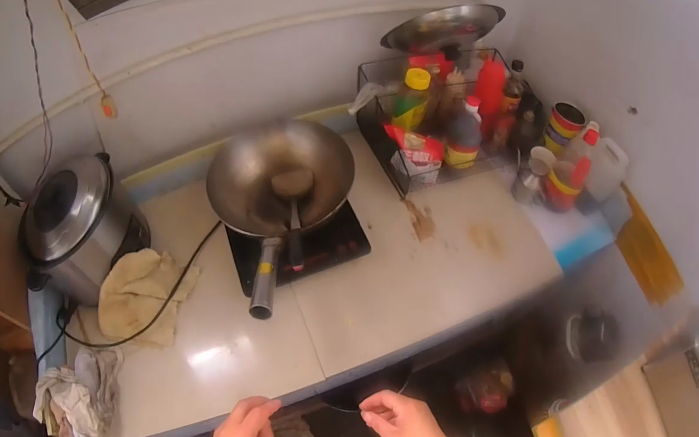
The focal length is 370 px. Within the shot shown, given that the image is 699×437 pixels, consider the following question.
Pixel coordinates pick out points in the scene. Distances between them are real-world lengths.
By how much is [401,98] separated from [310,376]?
621 mm

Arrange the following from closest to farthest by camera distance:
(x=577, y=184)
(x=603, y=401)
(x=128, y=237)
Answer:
(x=603, y=401) → (x=128, y=237) → (x=577, y=184)

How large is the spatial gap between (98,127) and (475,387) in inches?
50.15

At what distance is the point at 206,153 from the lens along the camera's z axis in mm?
860

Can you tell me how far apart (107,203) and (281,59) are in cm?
51.4

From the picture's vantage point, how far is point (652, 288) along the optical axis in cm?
73.6

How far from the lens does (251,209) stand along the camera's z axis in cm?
81.3

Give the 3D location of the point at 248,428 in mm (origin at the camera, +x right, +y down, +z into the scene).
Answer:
(-113, 226, 346)

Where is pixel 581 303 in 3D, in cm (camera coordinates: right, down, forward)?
(66.0, 22.0, 88.1)

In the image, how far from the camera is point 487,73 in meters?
0.830

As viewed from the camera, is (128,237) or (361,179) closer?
(128,237)

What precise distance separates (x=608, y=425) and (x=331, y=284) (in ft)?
2.082

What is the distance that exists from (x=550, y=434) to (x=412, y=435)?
355mm

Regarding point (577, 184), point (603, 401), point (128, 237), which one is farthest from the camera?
point (577, 184)

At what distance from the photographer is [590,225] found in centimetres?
84.1

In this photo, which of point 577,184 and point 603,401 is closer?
point 603,401

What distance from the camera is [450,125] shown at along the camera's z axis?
850mm

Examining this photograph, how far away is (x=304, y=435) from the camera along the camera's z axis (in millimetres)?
1117

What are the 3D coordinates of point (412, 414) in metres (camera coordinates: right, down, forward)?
(0.071, 0.218, 0.370)

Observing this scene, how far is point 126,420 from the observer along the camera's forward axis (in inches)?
22.55

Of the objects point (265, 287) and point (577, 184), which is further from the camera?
point (577, 184)

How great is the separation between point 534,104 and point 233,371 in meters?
0.999

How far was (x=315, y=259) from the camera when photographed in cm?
73.5
